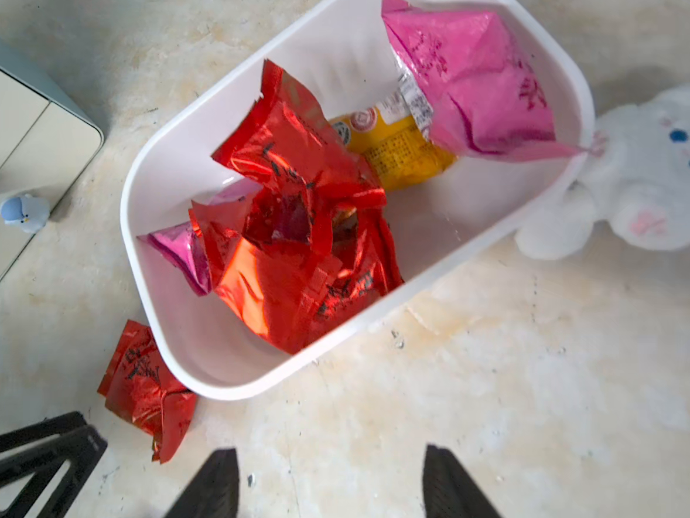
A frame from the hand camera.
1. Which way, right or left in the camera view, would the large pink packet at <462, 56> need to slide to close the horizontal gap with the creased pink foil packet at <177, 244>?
Left.
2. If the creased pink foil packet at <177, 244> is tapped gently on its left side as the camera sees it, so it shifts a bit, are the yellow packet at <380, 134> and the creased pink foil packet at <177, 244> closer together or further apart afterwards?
Closer together.
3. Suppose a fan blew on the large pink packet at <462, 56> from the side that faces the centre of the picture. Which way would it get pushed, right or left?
Right.
